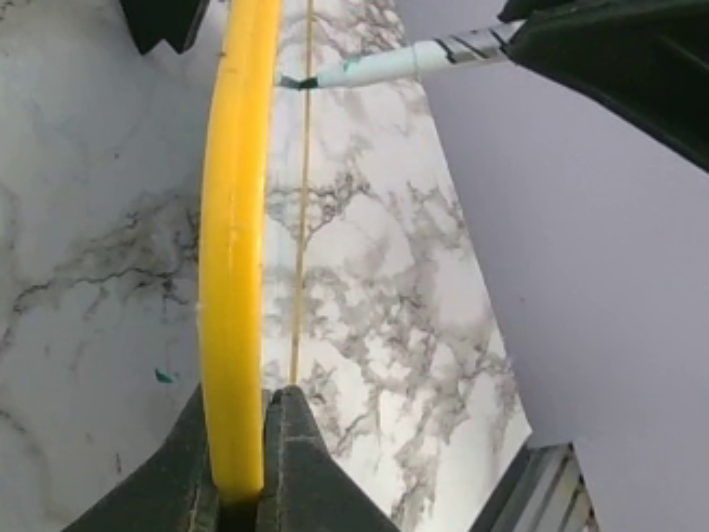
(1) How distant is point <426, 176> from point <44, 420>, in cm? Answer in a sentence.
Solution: As the crow flies, point <44, 420> to point <426, 176> is 38.3 centimetres.
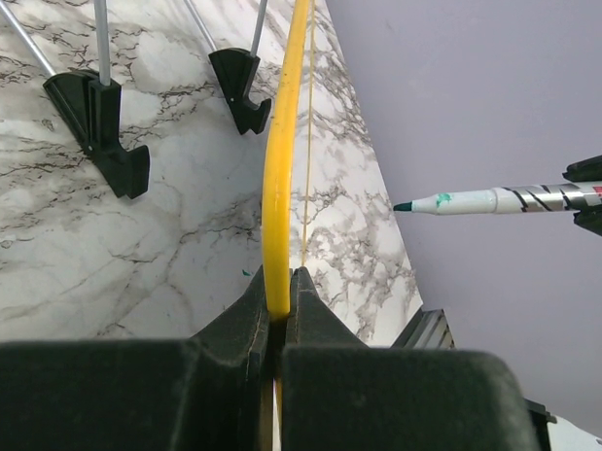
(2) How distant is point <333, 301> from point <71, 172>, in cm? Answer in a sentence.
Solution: As the crow flies, point <71, 172> to point <333, 301> is 27.1 centimetres.
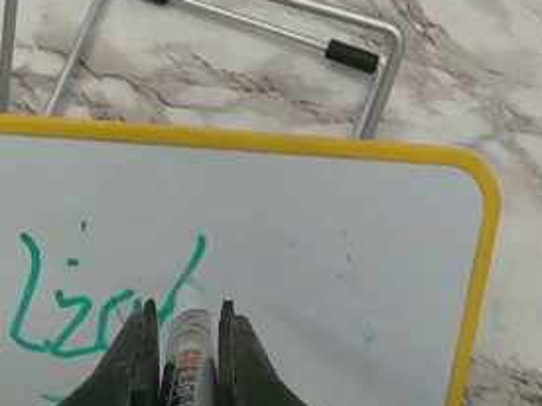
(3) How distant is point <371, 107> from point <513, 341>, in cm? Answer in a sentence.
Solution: As the crow flies, point <513, 341> to point <371, 107> is 13.0 centimetres.
